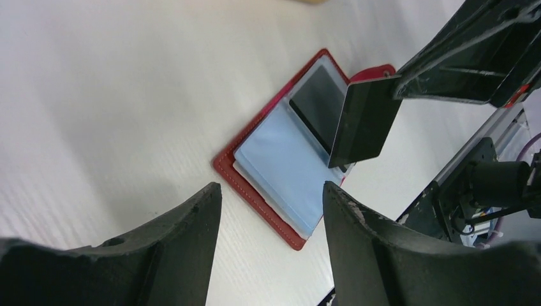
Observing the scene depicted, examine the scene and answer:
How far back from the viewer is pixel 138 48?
17.6 cm

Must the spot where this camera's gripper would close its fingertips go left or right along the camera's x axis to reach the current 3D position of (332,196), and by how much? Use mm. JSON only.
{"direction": "right", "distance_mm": 27}

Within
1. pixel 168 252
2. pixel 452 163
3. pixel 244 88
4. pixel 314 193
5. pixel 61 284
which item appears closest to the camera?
pixel 61 284

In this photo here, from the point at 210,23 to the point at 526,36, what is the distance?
0.22 metres

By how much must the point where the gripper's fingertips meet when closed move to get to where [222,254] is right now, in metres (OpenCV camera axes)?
(-0.036, 0.053, 0.047)

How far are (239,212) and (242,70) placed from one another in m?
0.11

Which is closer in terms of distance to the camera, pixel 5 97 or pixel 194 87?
pixel 5 97

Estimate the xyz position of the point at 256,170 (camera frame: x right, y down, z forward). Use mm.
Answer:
(-14, 13, 208)

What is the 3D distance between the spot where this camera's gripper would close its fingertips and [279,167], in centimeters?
7.0

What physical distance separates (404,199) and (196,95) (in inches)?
10.16

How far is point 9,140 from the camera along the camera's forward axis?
140mm

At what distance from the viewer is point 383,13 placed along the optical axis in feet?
1.05

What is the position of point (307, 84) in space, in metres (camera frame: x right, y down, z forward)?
(0.028, -0.059, 0.235)

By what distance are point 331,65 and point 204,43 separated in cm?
11.8

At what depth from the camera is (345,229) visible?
3.94 inches

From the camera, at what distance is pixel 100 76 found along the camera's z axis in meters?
0.16

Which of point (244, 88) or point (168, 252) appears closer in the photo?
point (168, 252)

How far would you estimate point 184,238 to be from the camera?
8.6 centimetres

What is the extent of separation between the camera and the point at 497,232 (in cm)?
42.8

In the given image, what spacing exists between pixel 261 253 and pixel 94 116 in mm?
147

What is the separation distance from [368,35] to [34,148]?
30.8 cm

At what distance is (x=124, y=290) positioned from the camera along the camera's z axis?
5.4cm

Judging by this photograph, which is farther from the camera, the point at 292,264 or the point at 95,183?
the point at 292,264

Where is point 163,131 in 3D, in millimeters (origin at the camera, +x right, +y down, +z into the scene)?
(-73, -15, 180)

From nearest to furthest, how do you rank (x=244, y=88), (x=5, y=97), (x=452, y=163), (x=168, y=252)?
1. (x=168, y=252)
2. (x=5, y=97)
3. (x=244, y=88)
4. (x=452, y=163)

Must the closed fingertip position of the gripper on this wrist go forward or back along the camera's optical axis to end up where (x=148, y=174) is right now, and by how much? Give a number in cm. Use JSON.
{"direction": "forward", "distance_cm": 2.5}

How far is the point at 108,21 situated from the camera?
16.7 cm
